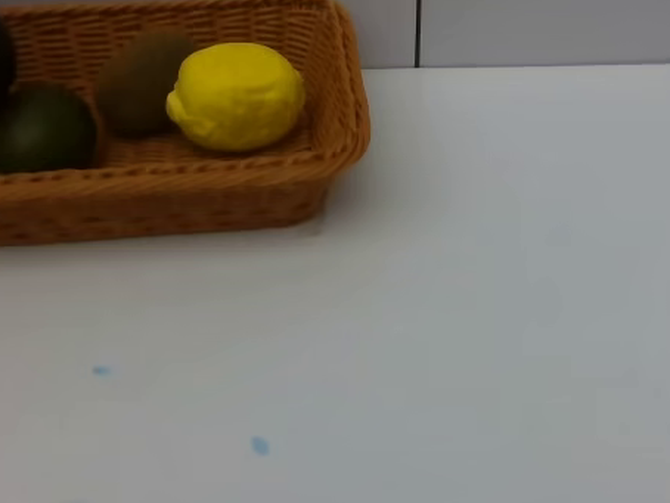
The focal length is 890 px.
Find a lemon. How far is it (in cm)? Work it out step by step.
Position in the image: (236, 99)
Edges: (168, 97), (304, 97)
Span in pixels = 304 − 168 = 136 px
Real span ≈ 8.4 cm
Distance from the camera = focal length × real span ÷ span in pixels = 890 × 8.4 ÷ 136 = 55.0 cm
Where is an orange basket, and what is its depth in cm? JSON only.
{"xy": [157, 185], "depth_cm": 47.9}
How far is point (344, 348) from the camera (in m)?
0.49
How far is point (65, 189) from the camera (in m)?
0.47
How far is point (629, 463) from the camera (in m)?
0.44
